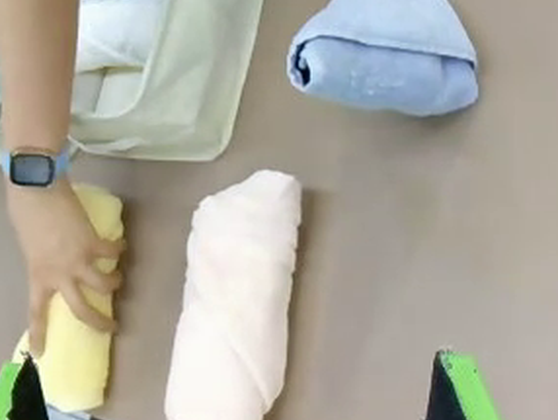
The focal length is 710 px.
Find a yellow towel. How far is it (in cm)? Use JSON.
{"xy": [73, 364], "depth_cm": 67.8}
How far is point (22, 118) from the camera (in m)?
0.60
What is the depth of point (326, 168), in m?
0.65
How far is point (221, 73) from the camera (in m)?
0.69
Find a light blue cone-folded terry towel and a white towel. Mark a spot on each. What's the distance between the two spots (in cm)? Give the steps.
Light blue cone-folded terry towel: at (389, 45), depth: about 50.9 cm
White towel: at (229, 362), depth: about 56.8 cm
Offset across the image: about 27.6 cm
Depth offset = 56.8 - 50.9 = 5.9 cm
Straight-line distance = sqrt(offset across the image^2 + depth offset^2) = sqrt(27.6^2 + 5.9^2) = 28.2 cm
